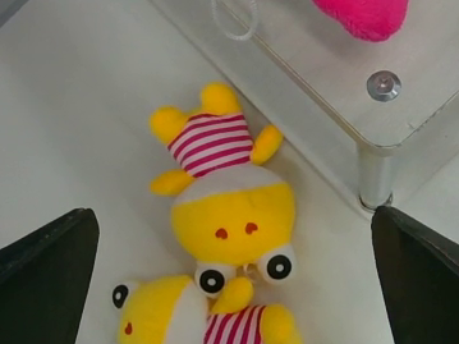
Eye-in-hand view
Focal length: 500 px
<question>Which of the yellow toy at 235,210 and the shelf leg at 377,169 has the smaller distance to the fingertips?</question>
<answer>the shelf leg</answer>
